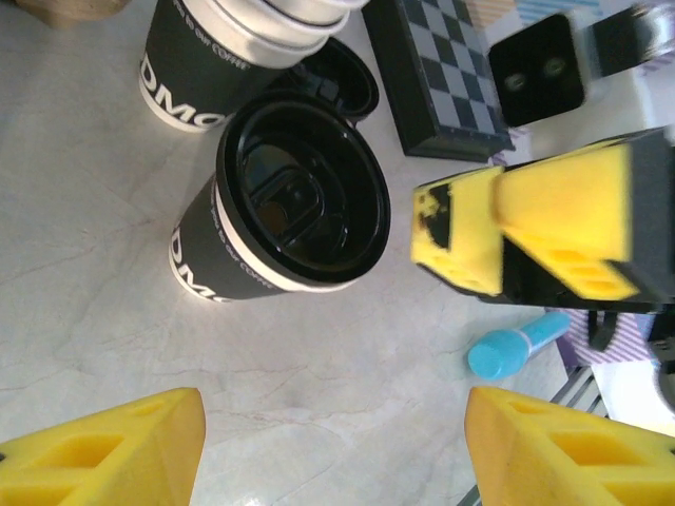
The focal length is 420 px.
1. Less than 10 centimeters from the camera: is that where the takeout coffee at pixel (286, 211) is? Write 1 for yes and 0 for no.
0
2. How far from the point at (130, 475) is the takeout coffee at pixel (286, 211)? Tell me briefly.
Straight line: 13.5 centimeters.
3. So how far away from us is the point at (142, 477) in this picture? Answer in a sentence.
It's roughly 6.6 centimeters from the lens.
4. What's the camera depth reading for the point at (130, 475)? Tell me briefly.
6.2 centimeters, roughly.
5. What's the spatial distance between the point at (620, 400) and the point at (347, 123)? Tell me briefly.
Somewhere around 61.4 centimeters.
6. Judging by depth only, is the point at (431, 361) nearer to the viewer than the point at (620, 400)? Write 1 for yes and 0 for no.
1
